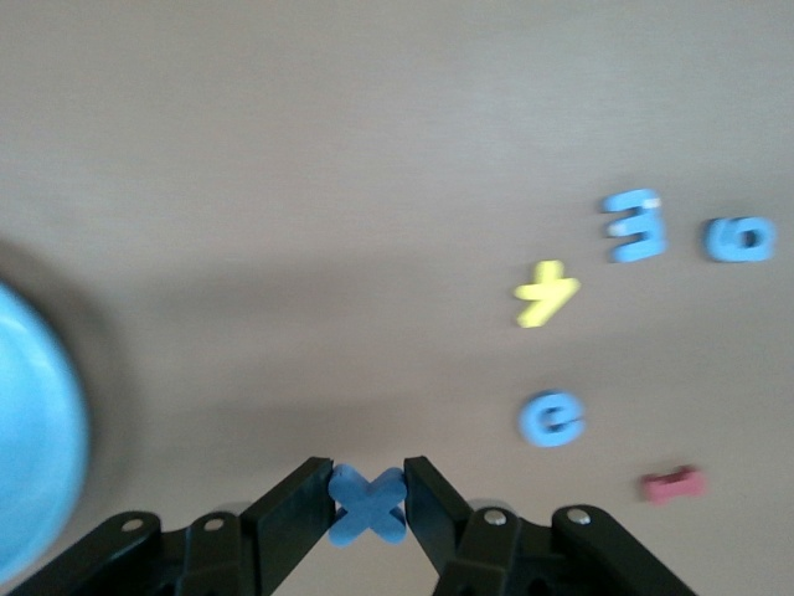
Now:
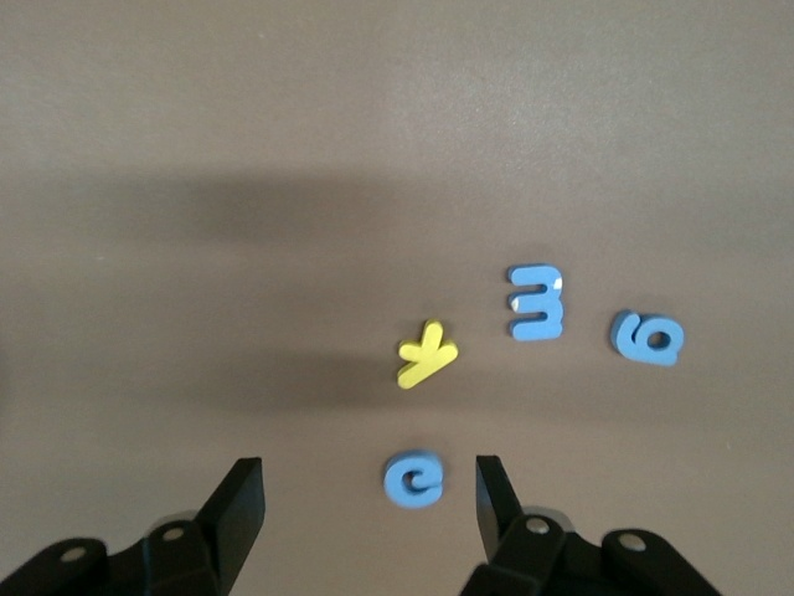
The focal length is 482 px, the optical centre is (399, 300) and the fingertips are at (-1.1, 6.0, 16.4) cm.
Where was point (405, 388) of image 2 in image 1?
[530, 327]
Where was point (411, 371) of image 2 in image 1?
[534, 310]
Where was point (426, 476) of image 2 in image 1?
[563, 412]
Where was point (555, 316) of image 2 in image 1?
[657, 232]
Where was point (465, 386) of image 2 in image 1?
[587, 314]
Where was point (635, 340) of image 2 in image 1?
[731, 243]
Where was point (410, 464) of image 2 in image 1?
[545, 404]
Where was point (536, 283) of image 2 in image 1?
[633, 207]
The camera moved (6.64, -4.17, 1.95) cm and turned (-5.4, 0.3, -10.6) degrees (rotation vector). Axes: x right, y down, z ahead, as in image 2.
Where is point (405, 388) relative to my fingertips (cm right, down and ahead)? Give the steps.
Same point in image 1: (530, 327)
Lens distortion: small
Without the rotation = (530, 327) rotated by (5.4, -0.3, 10.6) degrees = (524, 305)
Parallax in x = 524 - 405 = 119 px
Pixels from centre = 524 - 399 = 125 px
Depth = (focal length * move right - pixels from centre * move ahead) / parallax = (482 * 6.64 - 125 * 1.95) / 119 = (3200.48 - 243.75) / 119 = 2956.73 / 119 = 24.8 cm
Right of the camera = (x - centre x) * depth / focal length = (405 - 399) * 24.8 / 482 = 0.3 cm
Down from the camera = (y - centre y) * depth / focal length = (388 - 300) * 24.8 / 482 = 4.5 cm
Offset = (right, down, depth) - fingertips = (0.3, 4.5, 24.8) - (-1.1, 6.0, 16.4) = (1.4, -1.5, 8.4) cm
Between the fingers? no
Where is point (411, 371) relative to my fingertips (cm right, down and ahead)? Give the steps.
Same point in image 1: (534, 310)
Lens distortion: small
Without the rotation = (534, 310) rotated by (5.4, -0.3, 10.6) degrees = (531, 289)
Parallax in x = 531 - 411 = 120 px
Pixels from centre = 531 - 399 = 132 px
Depth = (focal length * move right - pixels from centre * move ahead) / parallax = (482 * 6.64 - 132 * 1.95) / 120 = (3200.48 - 257.4) / 120 = 2943.08 / 120 = 24.5 cm
Right of the camera = (x - centre x) * depth / focal length = (411 - 399) * 24.5 / 482 = 0.6 cm
Down from the camera = (y - centre y) * depth / focal length = (371 - 300) * 24.5 / 482 = 3.6 cm
Offset = (right, down, depth) - fingertips = (0.6, 3.6, 24.5) - (-1.1, 6.0, 16.4) = (1.7, -2.4, 8.1) cm
Between the fingers? no
